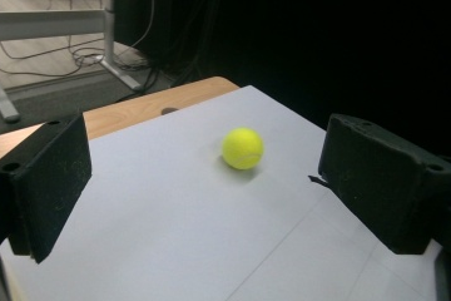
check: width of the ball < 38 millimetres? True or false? false
